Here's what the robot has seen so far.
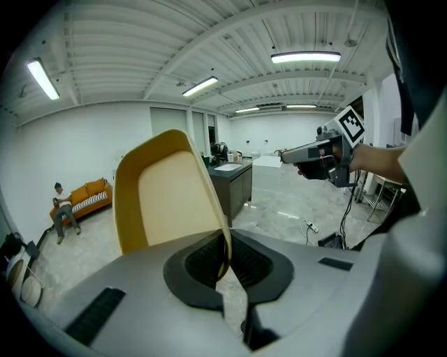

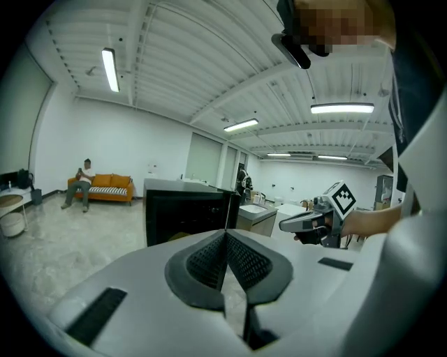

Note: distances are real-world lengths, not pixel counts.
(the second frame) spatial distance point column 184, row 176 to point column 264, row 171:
15 ft.
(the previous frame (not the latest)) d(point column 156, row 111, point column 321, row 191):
18 ft.
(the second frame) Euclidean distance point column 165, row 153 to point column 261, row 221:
11 ft.
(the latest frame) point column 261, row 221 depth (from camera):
4 ft.
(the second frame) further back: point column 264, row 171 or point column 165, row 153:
Point column 264, row 171.
